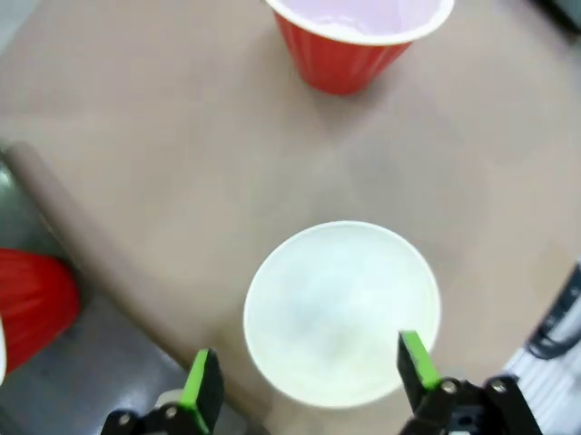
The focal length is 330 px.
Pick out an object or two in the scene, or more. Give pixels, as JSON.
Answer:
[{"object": "bowl", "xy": [343, 308]}]

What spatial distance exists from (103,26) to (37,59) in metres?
0.069

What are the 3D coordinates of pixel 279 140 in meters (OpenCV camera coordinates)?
(-0.003, -0.054, 0.208)

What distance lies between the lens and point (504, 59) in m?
0.205

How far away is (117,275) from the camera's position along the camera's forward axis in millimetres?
204

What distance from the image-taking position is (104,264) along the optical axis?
20.3 centimetres

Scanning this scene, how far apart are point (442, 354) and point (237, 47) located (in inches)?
10.42

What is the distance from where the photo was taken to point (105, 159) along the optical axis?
0.204 meters

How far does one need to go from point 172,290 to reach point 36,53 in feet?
0.783

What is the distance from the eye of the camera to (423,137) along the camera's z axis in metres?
0.206

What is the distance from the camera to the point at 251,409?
207 mm

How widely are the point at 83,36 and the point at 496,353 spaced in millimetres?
417

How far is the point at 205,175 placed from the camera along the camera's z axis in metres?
0.207

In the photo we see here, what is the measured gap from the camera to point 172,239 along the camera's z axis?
208 mm

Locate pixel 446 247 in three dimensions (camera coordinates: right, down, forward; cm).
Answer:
(11.1, 1.6, 20.5)
